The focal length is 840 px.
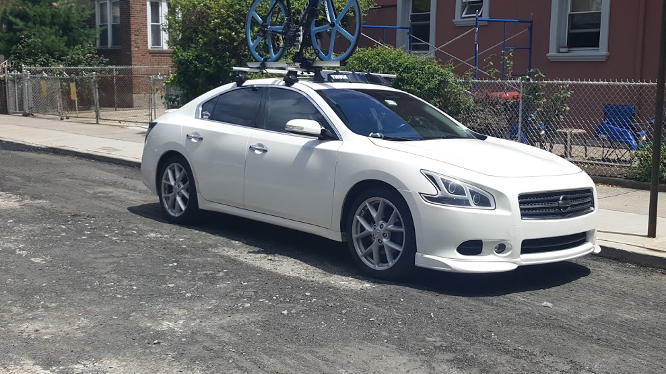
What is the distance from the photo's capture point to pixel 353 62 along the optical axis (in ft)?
46.0

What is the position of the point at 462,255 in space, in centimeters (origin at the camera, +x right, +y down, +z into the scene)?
(95, 50, 617)

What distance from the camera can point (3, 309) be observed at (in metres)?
5.82

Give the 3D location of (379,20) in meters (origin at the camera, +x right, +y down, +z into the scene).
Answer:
(1.05, -3.75, 18.93)

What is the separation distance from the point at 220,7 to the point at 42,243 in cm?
1009

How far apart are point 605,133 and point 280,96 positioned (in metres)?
6.10

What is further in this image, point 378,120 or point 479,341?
point 378,120

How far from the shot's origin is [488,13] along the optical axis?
16764 millimetres

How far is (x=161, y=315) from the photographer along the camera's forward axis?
5664 millimetres

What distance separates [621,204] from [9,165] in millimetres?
9748

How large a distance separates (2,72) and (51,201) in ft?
86.0

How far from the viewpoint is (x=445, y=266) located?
20.1 feet

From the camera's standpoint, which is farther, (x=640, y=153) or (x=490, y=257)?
(x=640, y=153)

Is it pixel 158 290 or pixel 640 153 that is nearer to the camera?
pixel 158 290

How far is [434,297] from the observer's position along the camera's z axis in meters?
6.17

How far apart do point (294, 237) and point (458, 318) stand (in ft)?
9.46

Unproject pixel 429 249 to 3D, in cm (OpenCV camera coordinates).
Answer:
(71, 46, 624)

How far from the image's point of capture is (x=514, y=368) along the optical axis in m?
4.73

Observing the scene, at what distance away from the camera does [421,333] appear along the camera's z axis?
5.33 meters

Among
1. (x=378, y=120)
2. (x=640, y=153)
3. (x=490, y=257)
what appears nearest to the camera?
(x=490, y=257)

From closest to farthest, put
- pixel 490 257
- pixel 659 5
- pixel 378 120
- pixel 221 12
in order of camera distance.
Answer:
pixel 490 257, pixel 378 120, pixel 659 5, pixel 221 12

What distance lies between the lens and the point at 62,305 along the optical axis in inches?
232

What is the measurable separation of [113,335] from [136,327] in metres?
0.19
